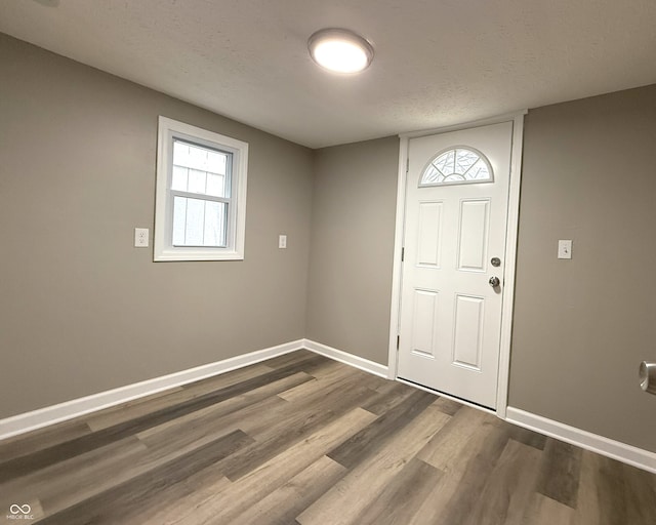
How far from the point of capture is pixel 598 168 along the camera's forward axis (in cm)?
206

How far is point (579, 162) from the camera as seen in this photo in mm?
2119

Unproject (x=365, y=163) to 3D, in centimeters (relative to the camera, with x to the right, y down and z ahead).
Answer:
(36, -96, 320)

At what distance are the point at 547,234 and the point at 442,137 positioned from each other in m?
1.12

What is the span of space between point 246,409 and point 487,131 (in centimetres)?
271

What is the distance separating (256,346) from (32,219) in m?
1.98

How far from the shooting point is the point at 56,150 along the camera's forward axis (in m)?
1.96

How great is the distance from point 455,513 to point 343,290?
2105 mm

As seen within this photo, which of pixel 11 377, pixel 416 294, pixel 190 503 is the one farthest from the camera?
pixel 416 294

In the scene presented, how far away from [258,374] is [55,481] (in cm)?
152

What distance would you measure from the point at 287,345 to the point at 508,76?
9.65 ft

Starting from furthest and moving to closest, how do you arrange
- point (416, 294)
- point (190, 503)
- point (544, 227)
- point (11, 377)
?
1. point (416, 294)
2. point (544, 227)
3. point (11, 377)
4. point (190, 503)

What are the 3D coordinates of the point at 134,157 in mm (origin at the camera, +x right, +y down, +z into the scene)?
(-1336, -727, 2277)

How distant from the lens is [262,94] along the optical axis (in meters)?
2.30

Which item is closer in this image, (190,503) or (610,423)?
(190,503)

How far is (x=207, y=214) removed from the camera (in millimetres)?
2822

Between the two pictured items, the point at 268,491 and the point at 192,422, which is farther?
the point at 192,422

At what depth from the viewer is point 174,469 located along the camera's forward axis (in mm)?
1697

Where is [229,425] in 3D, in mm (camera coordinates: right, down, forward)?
(-638, 1048, 2125)

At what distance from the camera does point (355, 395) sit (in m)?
2.64

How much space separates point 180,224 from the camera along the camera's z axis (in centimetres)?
264

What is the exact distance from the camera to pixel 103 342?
7.29ft

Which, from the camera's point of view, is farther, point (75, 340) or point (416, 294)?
point (416, 294)
